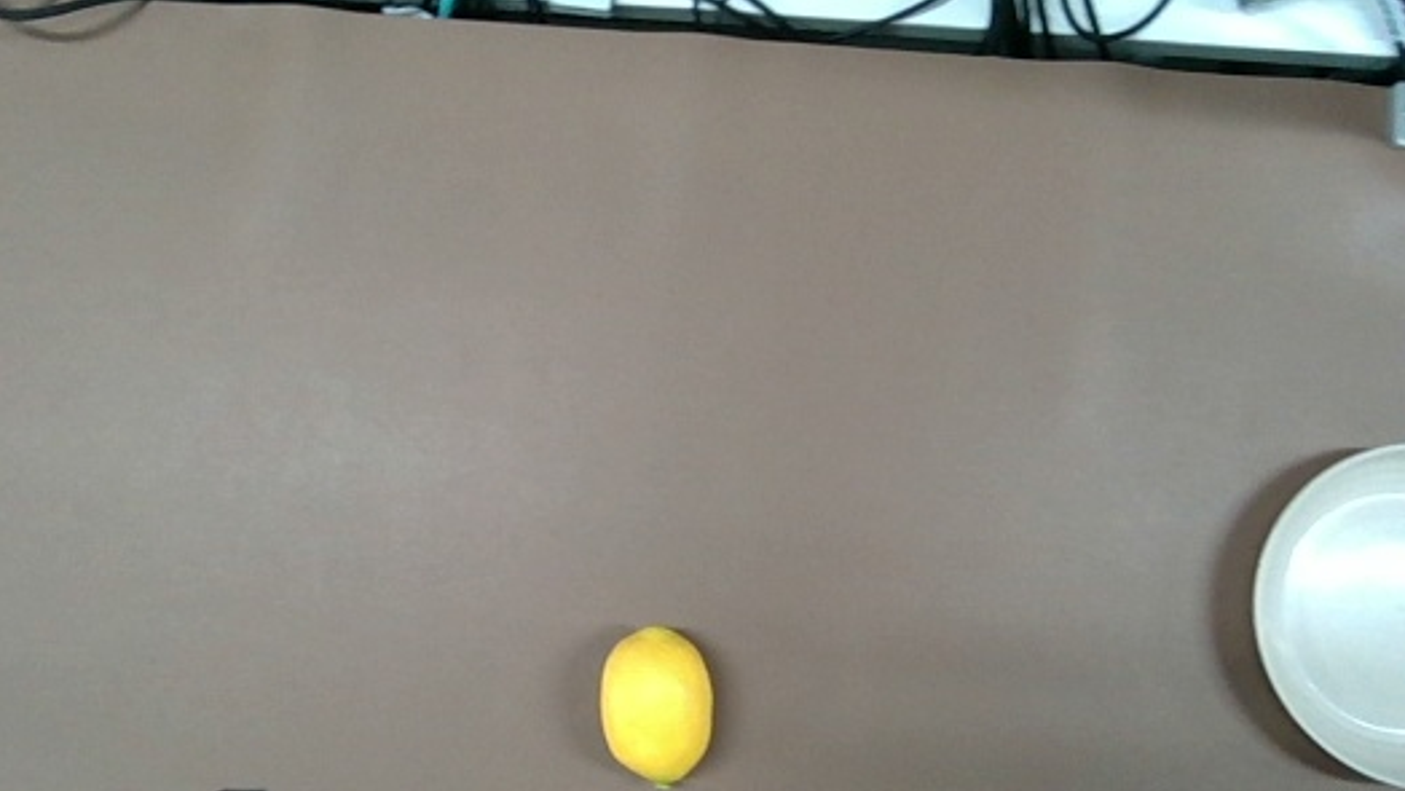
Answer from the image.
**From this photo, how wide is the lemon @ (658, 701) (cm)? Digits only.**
6.4

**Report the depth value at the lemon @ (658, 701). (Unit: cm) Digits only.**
56.1

